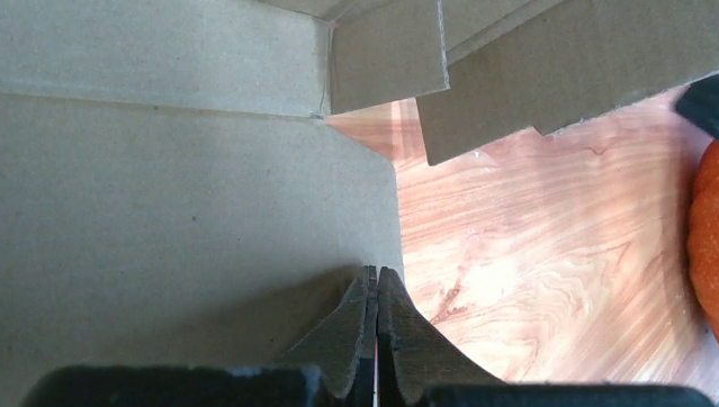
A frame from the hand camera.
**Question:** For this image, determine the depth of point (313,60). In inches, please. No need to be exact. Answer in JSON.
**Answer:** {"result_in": 6}

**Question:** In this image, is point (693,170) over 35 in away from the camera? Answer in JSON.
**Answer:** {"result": false}

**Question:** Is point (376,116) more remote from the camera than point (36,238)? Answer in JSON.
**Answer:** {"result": true}

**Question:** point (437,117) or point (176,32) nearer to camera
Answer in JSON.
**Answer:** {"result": "point (176,32)"}

